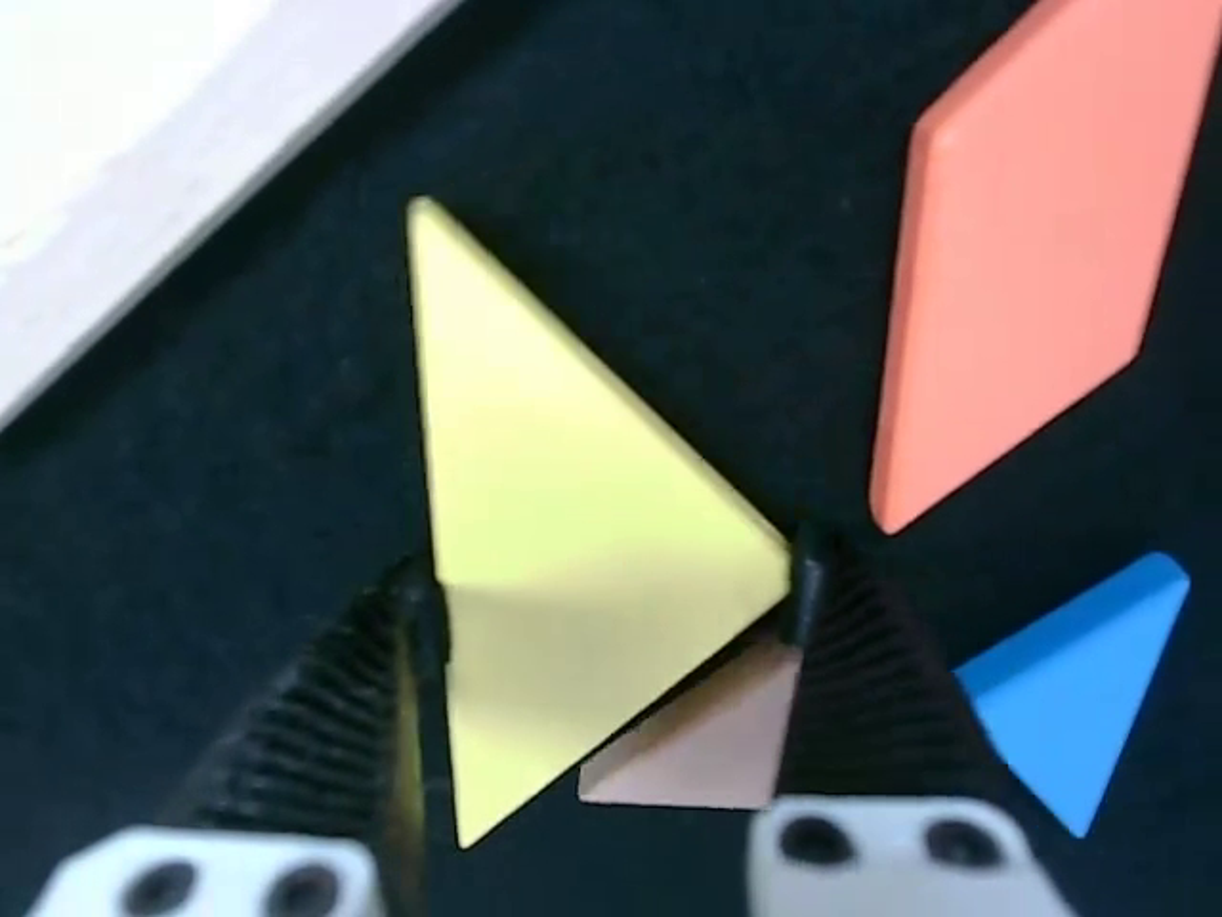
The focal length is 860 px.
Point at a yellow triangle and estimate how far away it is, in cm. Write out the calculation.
Position in the image: (600, 558)
Edge pixels: (431, 524), (740, 498)
Apparent span = sqrt((740 - 431)^2 + (524 - 498)^2) = 310 px
True span ≈ 3.8 cm
Depth = focal length * true span / apparent span = 860 * 3.8 / 310 = 10.5 cm
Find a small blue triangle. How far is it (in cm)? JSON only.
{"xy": [1058, 688], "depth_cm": 11.8}
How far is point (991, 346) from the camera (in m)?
0.099
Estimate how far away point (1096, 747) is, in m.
0.123
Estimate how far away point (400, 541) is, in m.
0.121
